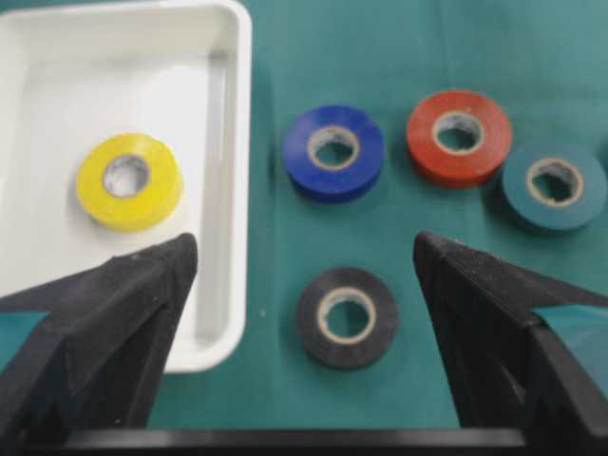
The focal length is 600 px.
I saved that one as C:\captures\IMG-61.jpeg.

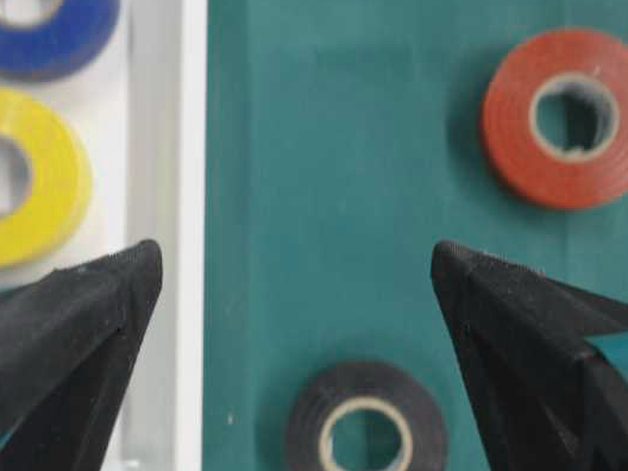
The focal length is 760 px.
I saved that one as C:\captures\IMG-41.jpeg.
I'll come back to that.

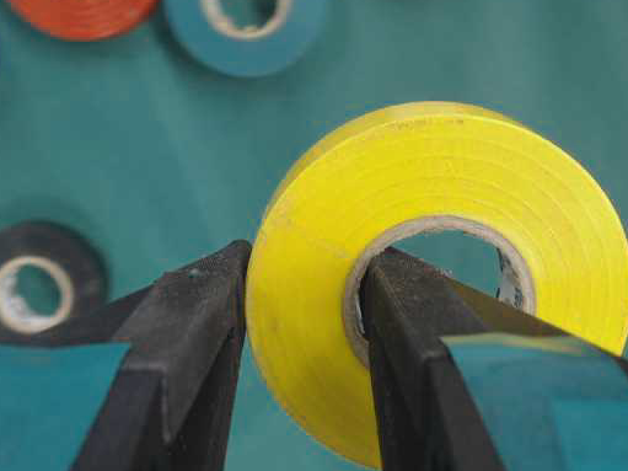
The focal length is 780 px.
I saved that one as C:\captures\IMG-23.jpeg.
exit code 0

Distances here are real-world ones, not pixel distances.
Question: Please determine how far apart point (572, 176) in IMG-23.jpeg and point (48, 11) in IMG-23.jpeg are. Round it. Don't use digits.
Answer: twenty-eight centimetres

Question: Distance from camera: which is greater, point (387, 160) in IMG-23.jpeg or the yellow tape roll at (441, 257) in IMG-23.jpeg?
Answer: the yellow tape roll at (441, 257) in IMG-23.jpeg

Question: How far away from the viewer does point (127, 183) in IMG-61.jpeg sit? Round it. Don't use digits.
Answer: forty-five centimetres

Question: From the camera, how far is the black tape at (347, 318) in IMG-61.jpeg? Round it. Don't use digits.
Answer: forty-one centimetres

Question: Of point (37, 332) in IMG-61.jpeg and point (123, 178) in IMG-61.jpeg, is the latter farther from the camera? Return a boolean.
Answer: true

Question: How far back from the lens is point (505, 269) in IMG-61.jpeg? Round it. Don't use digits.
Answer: thirteen centimetres

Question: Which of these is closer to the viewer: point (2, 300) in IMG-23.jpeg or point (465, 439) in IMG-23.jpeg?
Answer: point (465, 439) in IMG-23.jpeg

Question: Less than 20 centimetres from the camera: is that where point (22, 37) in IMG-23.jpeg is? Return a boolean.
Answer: false

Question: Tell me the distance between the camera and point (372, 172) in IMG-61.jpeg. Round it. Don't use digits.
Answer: forty-three centimetres

